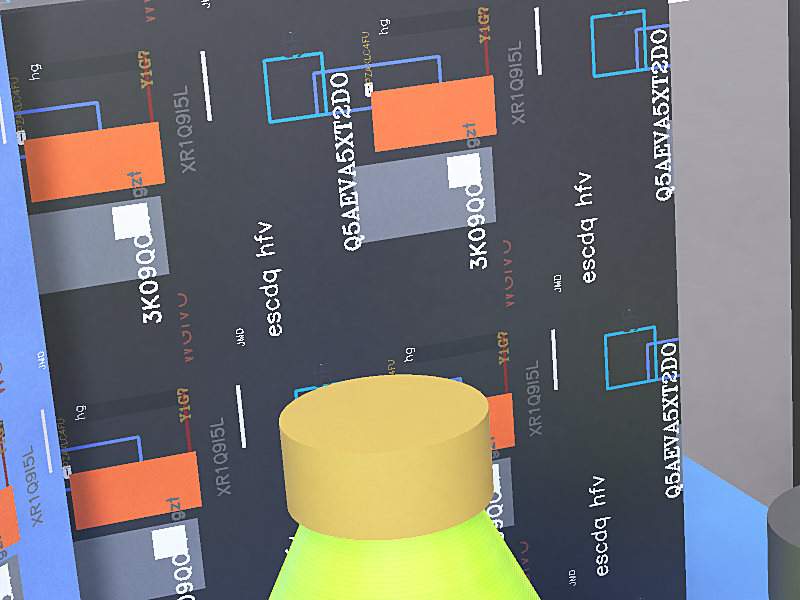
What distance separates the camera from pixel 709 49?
4.761m

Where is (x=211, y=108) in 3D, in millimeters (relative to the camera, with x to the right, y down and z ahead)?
(-43, -43, 443)

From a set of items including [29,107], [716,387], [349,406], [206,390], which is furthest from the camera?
[716,387]

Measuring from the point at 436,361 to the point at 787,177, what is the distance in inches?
126.79

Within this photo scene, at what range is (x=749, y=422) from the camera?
2.514m

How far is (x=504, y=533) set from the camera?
1.630ft

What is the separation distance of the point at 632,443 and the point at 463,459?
0.773 feet

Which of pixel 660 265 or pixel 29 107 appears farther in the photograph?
pixel 660 265

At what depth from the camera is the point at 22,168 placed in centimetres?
43.4

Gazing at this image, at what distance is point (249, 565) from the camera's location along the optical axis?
0.478 meters

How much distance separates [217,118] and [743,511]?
0.753ft

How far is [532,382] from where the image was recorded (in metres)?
0.487

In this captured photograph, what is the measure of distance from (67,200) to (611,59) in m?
0.133

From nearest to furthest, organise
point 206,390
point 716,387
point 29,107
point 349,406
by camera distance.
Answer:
point 349,406, point 29,107, point 206,390, point 716,387

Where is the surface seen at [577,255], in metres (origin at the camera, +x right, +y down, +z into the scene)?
(0.043, -0.011, 0.481)

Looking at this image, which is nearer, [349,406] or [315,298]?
[349,406]

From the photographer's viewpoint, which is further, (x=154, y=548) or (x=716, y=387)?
(x=716, y=387)

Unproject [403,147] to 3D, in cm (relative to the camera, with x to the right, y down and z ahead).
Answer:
(0.1, -3.6, 45.9)

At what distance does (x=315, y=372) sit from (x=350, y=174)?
4.9 cm

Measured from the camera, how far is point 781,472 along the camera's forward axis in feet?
7.738

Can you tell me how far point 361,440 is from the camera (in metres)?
0.270

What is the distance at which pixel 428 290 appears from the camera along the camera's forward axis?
1.547ft
